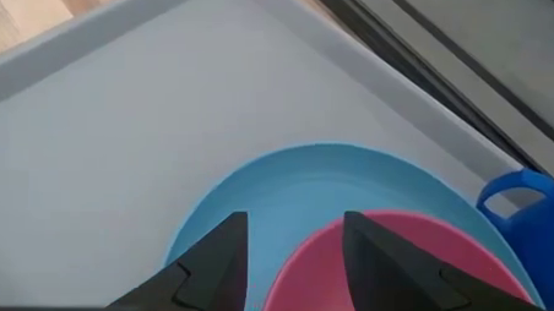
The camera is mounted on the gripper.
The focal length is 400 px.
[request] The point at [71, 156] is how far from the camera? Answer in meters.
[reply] ~0.274 m.
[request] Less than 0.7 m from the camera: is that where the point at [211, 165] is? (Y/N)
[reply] Y.
